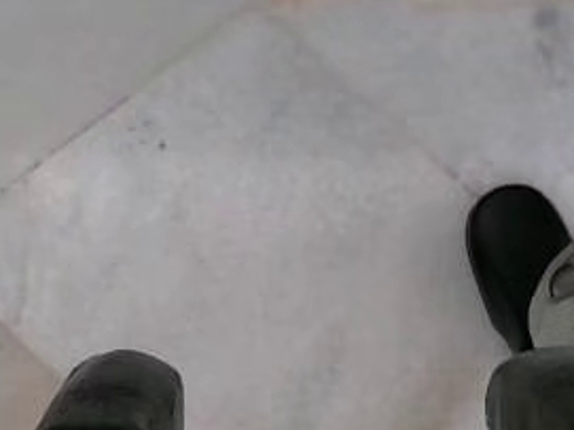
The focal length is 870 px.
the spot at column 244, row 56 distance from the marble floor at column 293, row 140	2.7 in
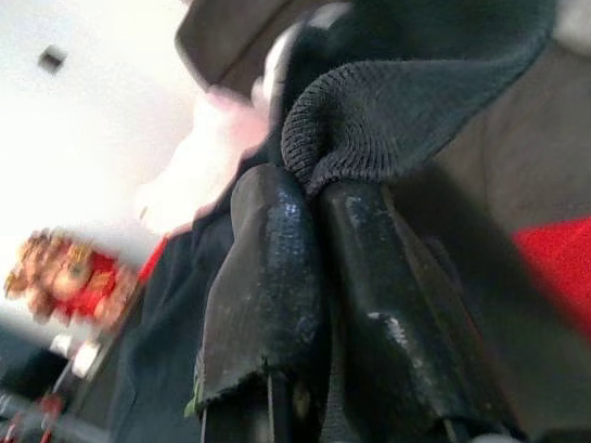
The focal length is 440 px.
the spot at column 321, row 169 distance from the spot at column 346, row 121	0.4 in
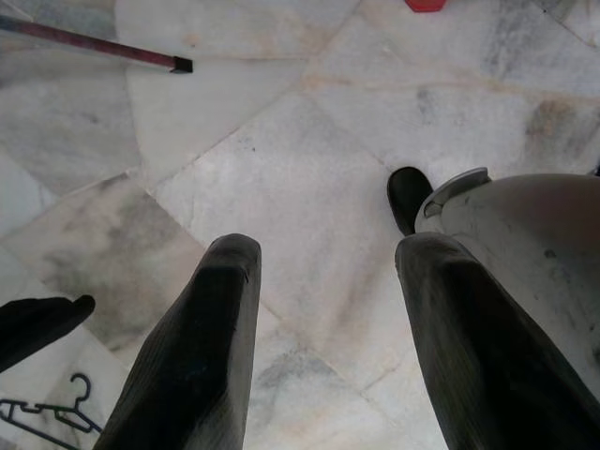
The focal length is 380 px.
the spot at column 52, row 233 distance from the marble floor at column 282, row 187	18.1 in
